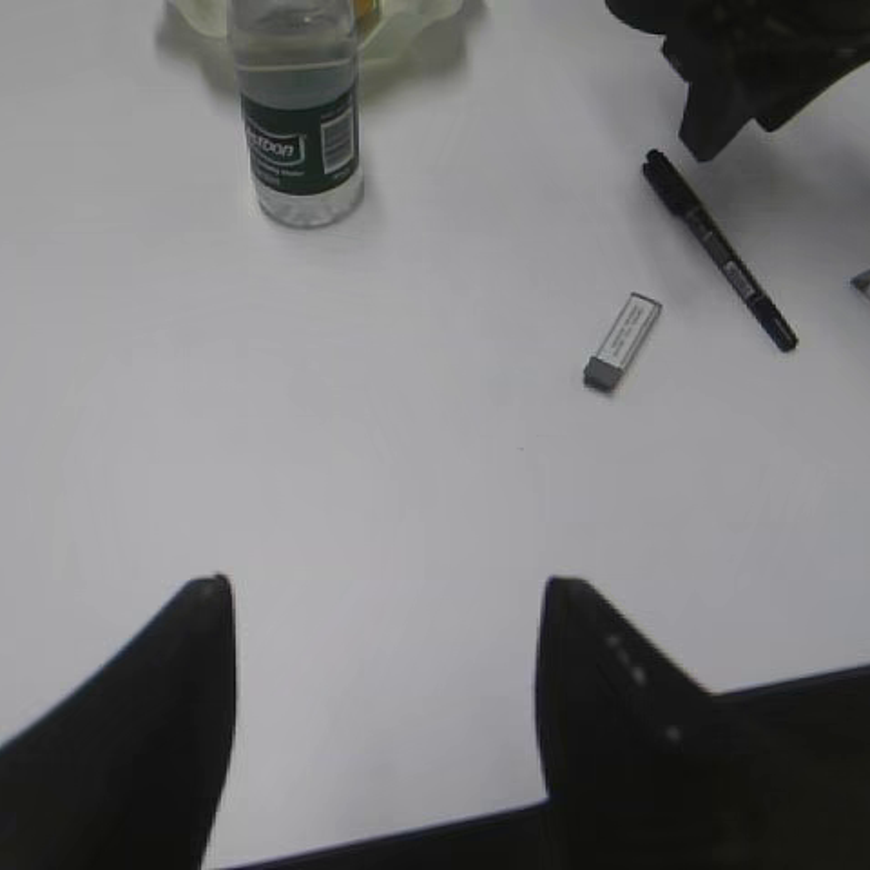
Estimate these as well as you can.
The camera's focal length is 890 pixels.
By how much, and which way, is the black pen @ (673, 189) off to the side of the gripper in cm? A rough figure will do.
Roughly 16 centimeters to the right for the black pen.
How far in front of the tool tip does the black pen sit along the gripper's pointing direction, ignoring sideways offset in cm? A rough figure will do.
Approximately 39 centimeters.
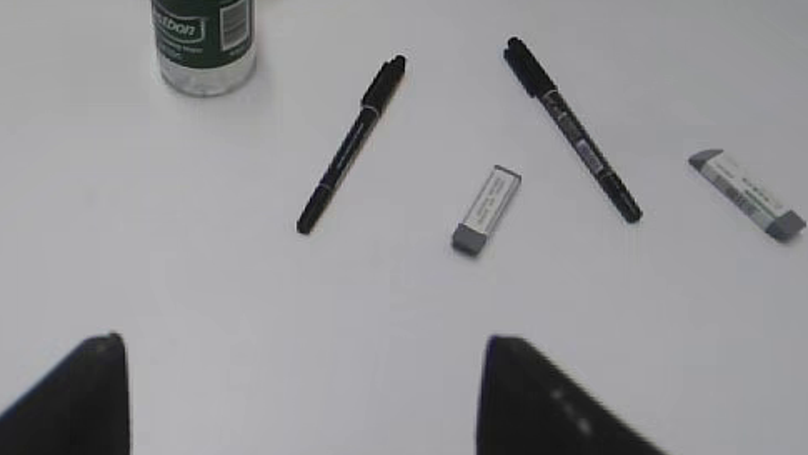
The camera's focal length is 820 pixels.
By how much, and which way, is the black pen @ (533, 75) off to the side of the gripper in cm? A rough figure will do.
Roughly 14 centimeters to the right for the black pen @ (533, 75).
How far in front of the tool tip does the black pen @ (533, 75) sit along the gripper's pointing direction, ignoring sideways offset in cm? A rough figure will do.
Approximately 38 centimeters.
